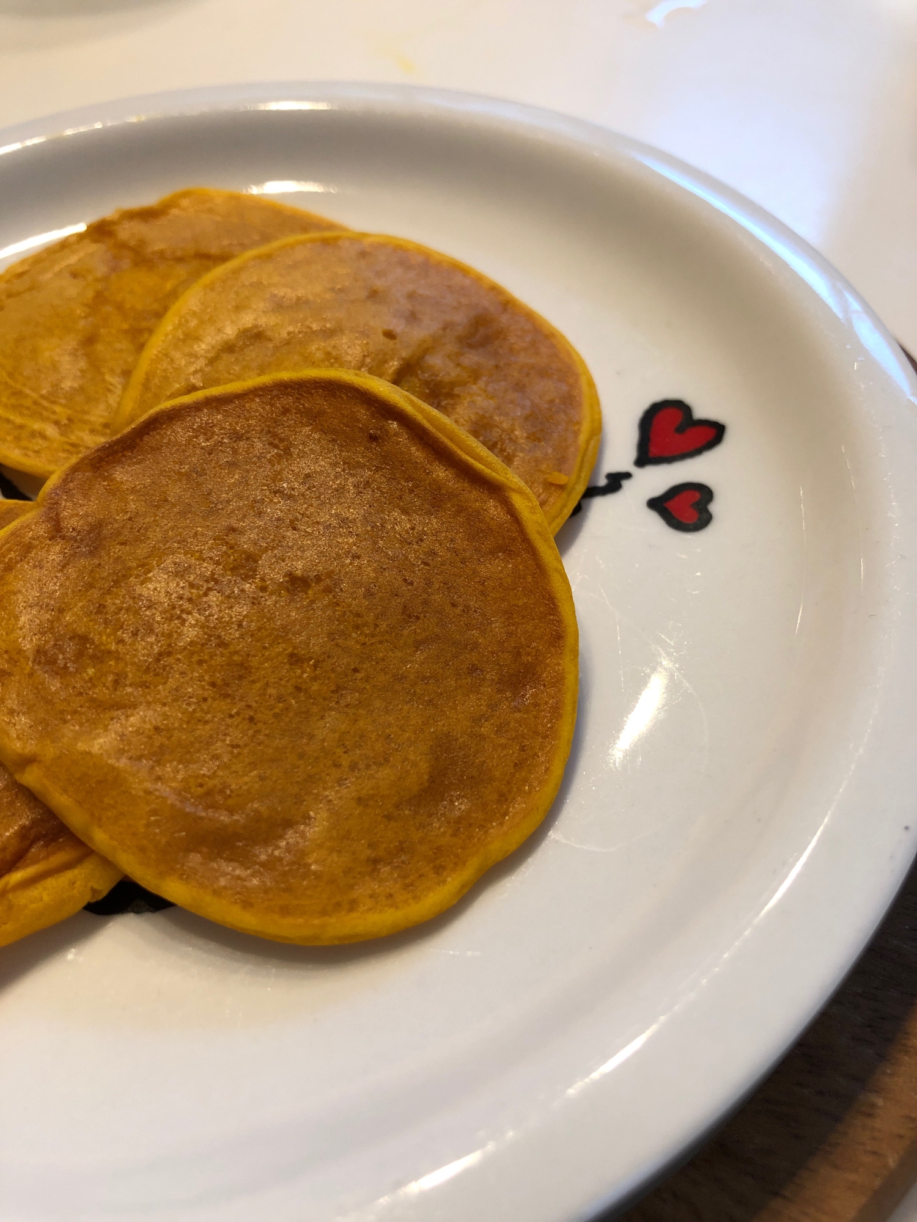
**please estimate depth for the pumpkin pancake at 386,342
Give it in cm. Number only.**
19.0

